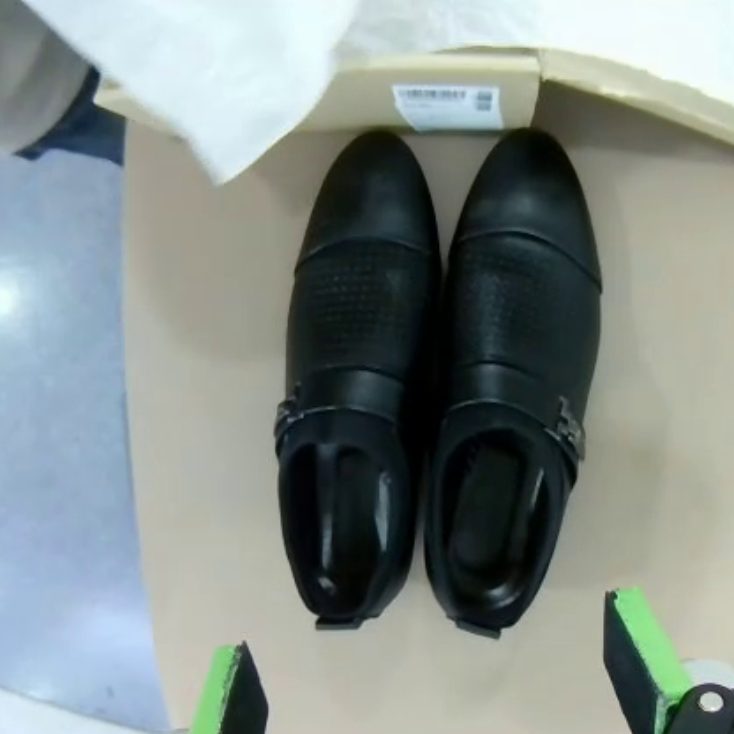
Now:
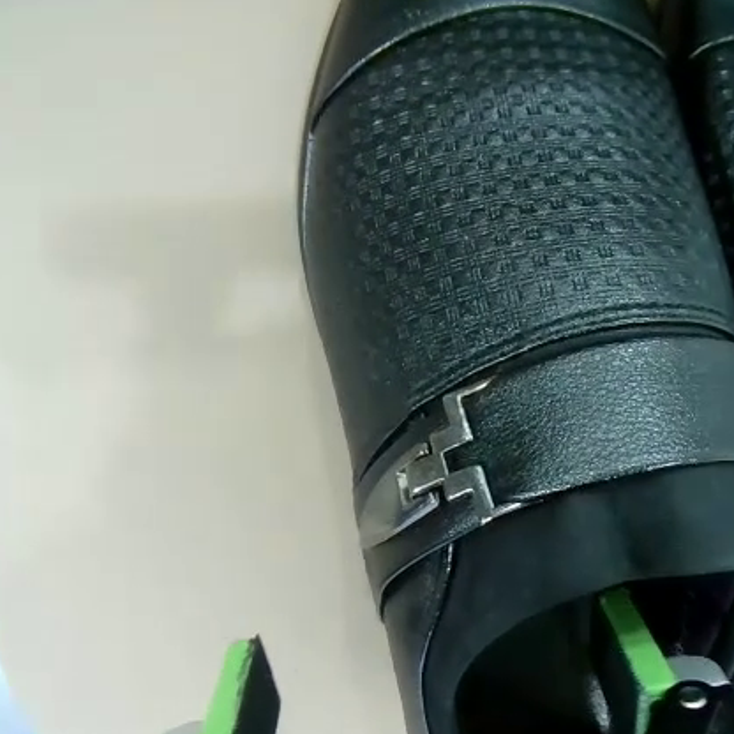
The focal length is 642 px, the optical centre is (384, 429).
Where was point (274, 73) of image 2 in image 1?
[289, 248]
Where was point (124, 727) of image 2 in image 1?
[187, 542]
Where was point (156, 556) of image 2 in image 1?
[219, 452]
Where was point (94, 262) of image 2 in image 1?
[212, 319]
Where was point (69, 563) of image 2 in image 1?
[181, 449]
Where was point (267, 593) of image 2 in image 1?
[264, 479]
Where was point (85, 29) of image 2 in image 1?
[215, 217]
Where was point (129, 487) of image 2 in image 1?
[213, 418]
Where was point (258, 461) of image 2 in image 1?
[268, 415]
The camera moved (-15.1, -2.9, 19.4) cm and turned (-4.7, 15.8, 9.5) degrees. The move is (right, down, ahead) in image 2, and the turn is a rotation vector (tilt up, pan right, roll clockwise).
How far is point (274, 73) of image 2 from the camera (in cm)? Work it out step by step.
Same point in image 1: (289, 248)
Lens distortion: too large to triangulate
Depth by eye ~ 15.0 cm
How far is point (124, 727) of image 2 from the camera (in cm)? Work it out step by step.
Same point in image 1: (187, 542)
Lens distortion: too large to triangulate
Depth by eye ~ 20.3 cm
